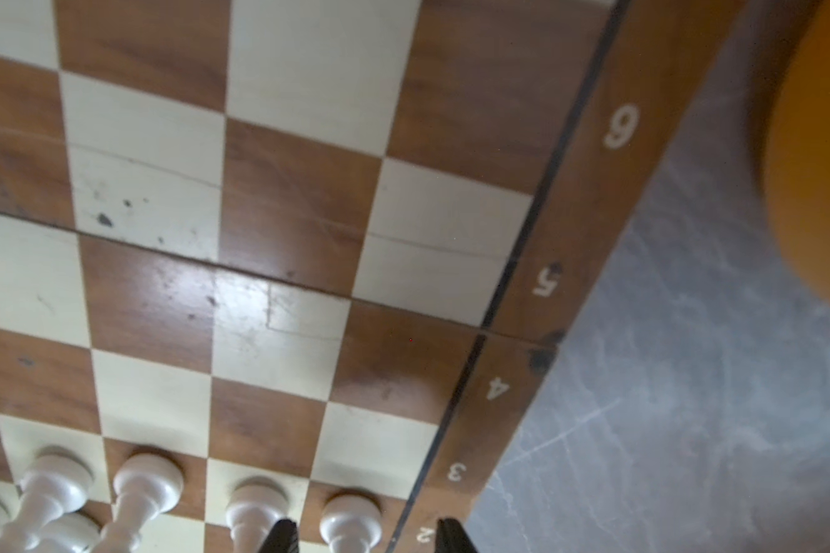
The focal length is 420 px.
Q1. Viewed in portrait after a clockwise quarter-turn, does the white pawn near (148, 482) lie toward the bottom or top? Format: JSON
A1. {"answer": "top"}

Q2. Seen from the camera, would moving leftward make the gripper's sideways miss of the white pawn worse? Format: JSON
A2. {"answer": "no"}

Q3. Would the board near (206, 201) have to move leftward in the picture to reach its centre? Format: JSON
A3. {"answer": "no"}

